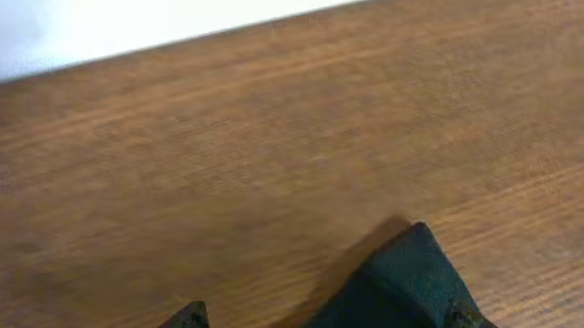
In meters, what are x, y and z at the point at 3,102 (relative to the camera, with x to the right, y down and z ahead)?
(-0.093, -0.020, 0.138)

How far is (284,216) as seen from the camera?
123mm

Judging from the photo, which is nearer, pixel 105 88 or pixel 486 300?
pixel 486 300

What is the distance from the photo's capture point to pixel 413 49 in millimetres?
146

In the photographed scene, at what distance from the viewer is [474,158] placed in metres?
0.13

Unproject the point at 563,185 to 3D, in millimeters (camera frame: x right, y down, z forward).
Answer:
(93, 7, 126)

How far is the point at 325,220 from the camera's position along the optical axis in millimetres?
123

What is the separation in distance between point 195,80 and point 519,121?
115 millimetres

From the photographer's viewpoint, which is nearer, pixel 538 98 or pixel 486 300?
pixel 486 300

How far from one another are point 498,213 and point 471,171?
0.02m

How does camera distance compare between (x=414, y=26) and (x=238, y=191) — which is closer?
(x=238, y=191)

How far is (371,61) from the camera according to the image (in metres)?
0.14

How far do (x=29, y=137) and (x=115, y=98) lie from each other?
0.03 meters

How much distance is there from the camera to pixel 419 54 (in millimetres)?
146

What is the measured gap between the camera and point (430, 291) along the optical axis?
0.11m

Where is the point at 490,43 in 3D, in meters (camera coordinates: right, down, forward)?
(0.076, -0.047, 0.148)

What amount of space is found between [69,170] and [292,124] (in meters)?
0.07

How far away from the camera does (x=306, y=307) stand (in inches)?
4.44

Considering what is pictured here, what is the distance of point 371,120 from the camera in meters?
0.14

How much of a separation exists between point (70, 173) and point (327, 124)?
3.23 inches

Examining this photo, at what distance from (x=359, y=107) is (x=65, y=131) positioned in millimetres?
96
